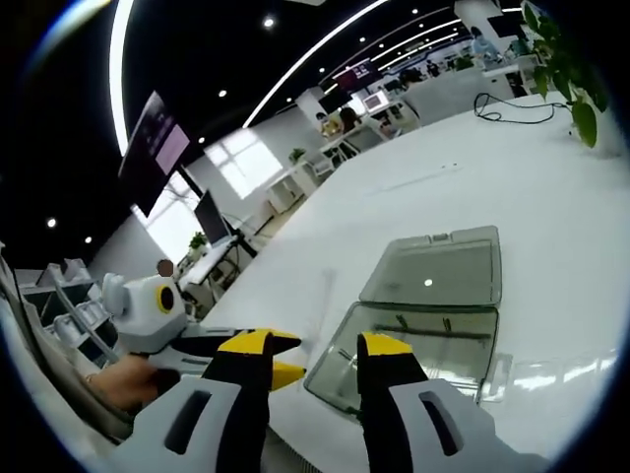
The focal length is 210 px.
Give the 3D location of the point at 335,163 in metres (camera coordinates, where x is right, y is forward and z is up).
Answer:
(0.351, 3.561, 1.399)

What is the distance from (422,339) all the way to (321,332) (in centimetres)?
15.4

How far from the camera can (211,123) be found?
391.3cm

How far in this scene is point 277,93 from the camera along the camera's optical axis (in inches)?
174.05

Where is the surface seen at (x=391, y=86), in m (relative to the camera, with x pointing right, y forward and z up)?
(2.222, 4.578, 4.540)

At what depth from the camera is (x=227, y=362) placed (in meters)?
0.069

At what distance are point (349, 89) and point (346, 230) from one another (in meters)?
2.608

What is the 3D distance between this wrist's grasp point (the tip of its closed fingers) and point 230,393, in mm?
82

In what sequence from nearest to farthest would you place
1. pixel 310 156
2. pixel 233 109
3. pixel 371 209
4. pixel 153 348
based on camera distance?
pixel 153 348
pixel 371 209
pixel 310 156
pixel 233 109

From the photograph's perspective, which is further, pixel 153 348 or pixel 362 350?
pixel 153 348

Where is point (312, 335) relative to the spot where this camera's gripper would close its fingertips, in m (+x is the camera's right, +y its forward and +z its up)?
(-0.009, 0.169, -0.083)

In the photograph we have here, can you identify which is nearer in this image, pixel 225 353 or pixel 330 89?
pixel 225 353

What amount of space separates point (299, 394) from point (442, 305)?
203 mm

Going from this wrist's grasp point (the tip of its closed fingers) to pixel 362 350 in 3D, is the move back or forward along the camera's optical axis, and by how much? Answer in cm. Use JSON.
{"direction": "back", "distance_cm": 3.5}

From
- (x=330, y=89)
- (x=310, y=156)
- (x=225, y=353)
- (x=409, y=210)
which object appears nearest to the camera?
(x=225, y=353)

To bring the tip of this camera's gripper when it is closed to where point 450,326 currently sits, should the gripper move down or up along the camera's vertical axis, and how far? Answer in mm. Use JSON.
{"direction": "down", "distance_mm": 22}

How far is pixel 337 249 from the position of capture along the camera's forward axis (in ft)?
1.494

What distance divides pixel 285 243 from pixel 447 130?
75.2cm

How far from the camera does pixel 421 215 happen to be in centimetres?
35.0

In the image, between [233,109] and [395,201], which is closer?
[395,201]

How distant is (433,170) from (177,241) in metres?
4.843

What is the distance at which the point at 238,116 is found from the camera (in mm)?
4455

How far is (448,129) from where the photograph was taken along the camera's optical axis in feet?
1.964

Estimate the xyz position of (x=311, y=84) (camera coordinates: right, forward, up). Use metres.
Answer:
(-0.120, 4.798, 4.538)

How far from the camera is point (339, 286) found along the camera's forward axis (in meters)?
0.353

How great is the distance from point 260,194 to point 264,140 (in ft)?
5.523

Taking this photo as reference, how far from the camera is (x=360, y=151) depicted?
2.086 m
